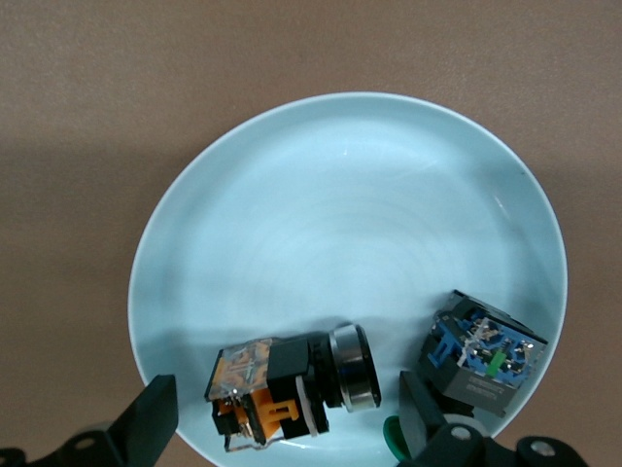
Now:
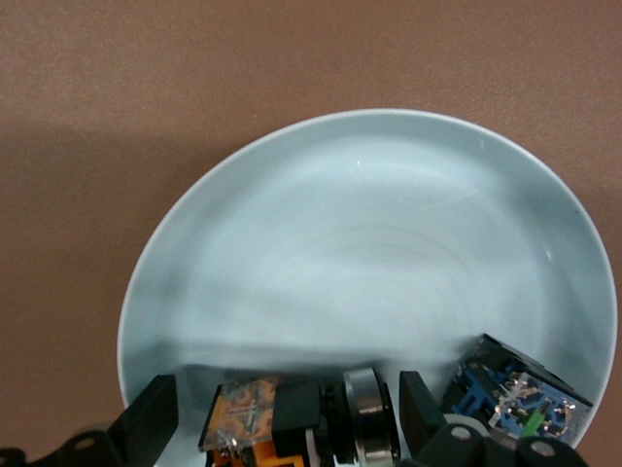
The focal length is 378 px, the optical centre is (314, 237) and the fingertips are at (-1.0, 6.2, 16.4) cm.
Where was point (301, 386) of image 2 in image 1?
[292, 343]
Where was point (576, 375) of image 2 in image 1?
[537, 320]
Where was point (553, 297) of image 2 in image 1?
[513, 252]
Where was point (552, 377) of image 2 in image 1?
[514, 322]
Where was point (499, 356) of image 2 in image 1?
[465, 306]
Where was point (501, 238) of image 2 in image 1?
[462, 203]
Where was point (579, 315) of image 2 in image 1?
[536, 267]
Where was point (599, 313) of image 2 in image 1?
[552, 265]
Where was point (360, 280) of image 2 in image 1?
[338, 248]
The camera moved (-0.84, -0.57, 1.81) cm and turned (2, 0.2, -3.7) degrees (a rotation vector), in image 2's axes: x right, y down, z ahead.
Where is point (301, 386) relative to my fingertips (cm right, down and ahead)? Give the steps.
In image 1: (292, 343)
Lens distortion: small
Without the rotation = (292, 343) rotated by (-2, -0.2, 3.7) degrees = (283, 356)
Shift in y = 356 − 386 = -30 px
Pixels from centre = 356 − 237 = 119 px
Depth = (focal length × move down − pixels from centre × move ahead) / shift = (378 × (-0.57) − 119 × 1.81) / (-30) = (-215.46 − 215.39) / (-30) = -430.85 / (-30) = 14.4 cm
Right of the camera = (x − centre x) × depth / focal length = (301 − 314) × 14.4 / 378 = -0.5 cm
Down from the camera = (y − centre y) × depth / focal length = (386 − 237) × 14.4 / 378 = 5.7 cm
Offset = (right, down, depth) − fingertips = (-0.5, 5.7, 14.4) − (-1.0, 6.2, 16.4) = (0.5, -0.5, -2.0) cm
Between the fingers? yes
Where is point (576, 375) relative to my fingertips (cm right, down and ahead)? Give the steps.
In image 1: (537, 320)
Lens distortion: small
Without the rotation = (537, 320) rotated by (-2, -0.2, 3.7) degrees = (531, 348)
Shift in x = 531 − 576 = -45 px
Pixels from centre = 531 − 314 = 217 px
Depth = (focal length × move right − pixels from centre × move ahead) / shift = (378 × (-0.84) − 217 × 1.81) / (-45) = (-317.52 − 392.77) / (-45) = -710.29 / (-45) = 15.8 cm
Right of the camera ≈ 11.1 cm
Down from the camera ≈ 5.8 cm
Offset = (right, down, depth) − fingertips = (11.1, 5.8, 15.8) − (-1.0, 6.2, 16.4) = (12.1, -0.4, -0.6) cm
Between the fingers? no
